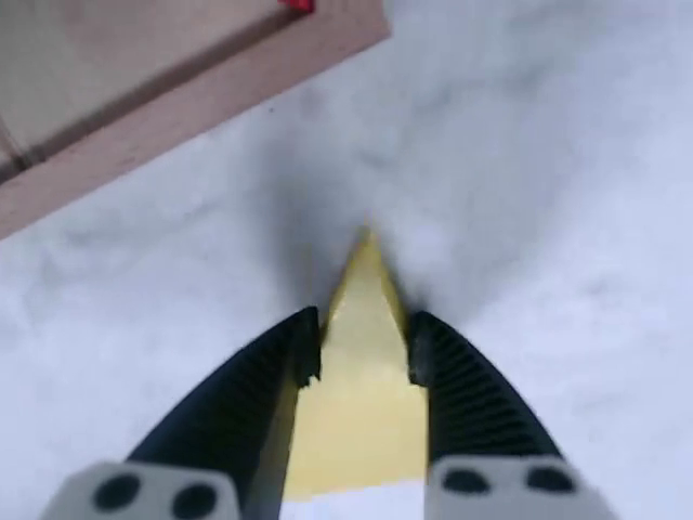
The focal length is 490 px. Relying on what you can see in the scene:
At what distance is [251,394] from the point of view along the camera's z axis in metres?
0.099

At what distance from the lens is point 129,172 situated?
12.5 cm

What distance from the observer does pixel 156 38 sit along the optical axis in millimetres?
109

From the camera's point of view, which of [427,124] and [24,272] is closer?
[427,124]

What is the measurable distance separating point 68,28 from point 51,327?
0.092m

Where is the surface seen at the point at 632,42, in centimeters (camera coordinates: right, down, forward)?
(5.6, -4.4, 10.0)

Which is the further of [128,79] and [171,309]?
[171,309]

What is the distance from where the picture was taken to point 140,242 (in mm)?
136

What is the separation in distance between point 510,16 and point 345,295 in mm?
74

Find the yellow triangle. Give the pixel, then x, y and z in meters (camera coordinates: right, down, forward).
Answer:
(356, 395), at (0.000, 0.039, 0.140)

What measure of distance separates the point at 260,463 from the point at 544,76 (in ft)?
0.313

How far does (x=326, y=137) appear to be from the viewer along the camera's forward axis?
118 mm

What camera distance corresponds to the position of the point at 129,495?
2.86 inches

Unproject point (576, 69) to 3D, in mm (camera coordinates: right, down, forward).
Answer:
(46, -40, 104)

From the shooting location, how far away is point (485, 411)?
0.094 metres

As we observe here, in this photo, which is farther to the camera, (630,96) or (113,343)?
(113,343)

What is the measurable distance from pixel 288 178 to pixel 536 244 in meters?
0.064

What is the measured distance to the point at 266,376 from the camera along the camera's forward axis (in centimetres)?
10.4
